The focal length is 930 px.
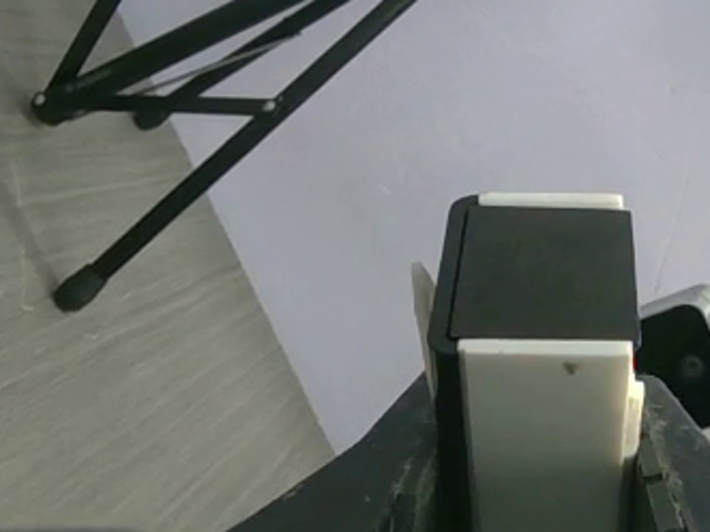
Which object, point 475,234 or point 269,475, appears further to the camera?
point 269,475

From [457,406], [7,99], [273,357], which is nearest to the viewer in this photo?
[457,406]

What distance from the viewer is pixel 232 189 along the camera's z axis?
32.43 inches

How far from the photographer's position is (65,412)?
52.8cm

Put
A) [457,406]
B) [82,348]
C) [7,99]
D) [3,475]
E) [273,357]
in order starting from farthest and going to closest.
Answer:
[273,357]
[7,99]
[82,348]
[3,475]
[457,406]

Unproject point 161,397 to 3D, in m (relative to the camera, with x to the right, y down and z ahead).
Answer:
(-0.116, 0.083, 0.616)

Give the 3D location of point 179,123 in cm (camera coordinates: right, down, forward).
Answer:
(-13.8, -11.7, 80.8)

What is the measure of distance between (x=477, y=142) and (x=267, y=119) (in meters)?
0.277

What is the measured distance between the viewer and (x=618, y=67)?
0.742 m

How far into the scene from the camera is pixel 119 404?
57.4 centimetres

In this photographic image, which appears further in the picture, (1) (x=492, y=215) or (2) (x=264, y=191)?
(2) (x=264, y=191)

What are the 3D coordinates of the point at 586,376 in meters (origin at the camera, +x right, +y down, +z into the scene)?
(0.024, 0.012, 0.095)

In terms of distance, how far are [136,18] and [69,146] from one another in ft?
0.715

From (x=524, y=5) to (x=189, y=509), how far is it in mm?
460

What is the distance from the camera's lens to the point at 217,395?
68.1 cm

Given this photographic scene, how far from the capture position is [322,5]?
636mm

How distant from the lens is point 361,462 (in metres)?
0.104

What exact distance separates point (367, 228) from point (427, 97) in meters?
0.122

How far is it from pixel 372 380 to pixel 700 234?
31.1 centimetres

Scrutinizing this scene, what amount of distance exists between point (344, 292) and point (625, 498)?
0.715 m

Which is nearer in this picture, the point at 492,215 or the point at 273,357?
the point at 492,215

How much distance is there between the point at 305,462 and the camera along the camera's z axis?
0.761 meters

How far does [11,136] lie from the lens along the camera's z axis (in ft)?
1.957
